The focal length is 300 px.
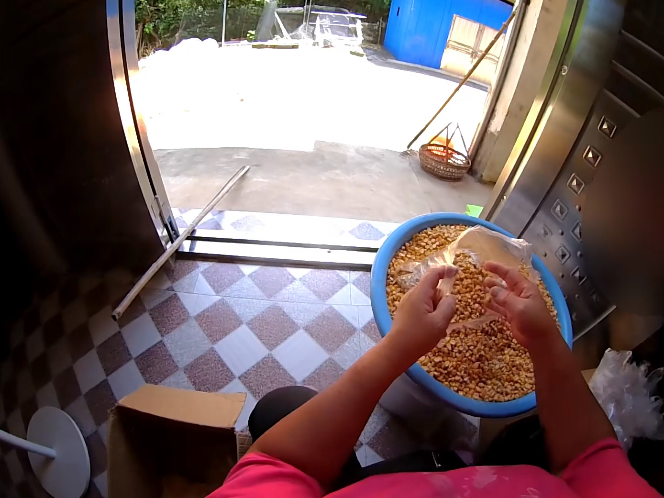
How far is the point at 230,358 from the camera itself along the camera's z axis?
85.5cm

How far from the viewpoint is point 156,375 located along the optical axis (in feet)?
2.478

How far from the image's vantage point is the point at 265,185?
1.789m

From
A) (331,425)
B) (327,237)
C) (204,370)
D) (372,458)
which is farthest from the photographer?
(327,237)

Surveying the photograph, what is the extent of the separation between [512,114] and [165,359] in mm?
2406

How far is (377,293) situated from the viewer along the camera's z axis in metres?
0.475

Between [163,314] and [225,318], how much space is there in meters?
0.240

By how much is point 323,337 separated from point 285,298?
0.203m

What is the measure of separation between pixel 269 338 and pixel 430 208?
1292 millimetres

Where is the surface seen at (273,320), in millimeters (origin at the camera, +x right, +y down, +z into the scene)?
(-198, 241, 964)

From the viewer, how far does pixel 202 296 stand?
996 millimetres

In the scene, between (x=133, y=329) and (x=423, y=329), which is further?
(x=133, y=329)

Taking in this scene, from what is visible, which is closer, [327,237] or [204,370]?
[204,370]

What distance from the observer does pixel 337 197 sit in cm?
173.0

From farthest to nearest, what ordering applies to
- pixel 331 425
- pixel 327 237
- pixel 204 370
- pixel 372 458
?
1. pixel 327 237
2. pixel 204 370
3. pixel 372 458
4. pixel 331 425

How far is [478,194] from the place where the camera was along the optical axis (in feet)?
6.539

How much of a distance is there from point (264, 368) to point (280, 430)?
59.8 centimetres

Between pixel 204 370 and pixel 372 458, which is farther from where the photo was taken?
pixel 204 370

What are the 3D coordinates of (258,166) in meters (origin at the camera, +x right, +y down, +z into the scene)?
(-0.535, -0.590, 2.020)

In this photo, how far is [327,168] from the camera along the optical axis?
2.014m

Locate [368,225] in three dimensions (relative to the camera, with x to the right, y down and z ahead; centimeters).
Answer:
(18.6, -12.0, 150.6)

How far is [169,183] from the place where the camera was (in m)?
1.791

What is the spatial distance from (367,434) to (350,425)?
56.8 cm
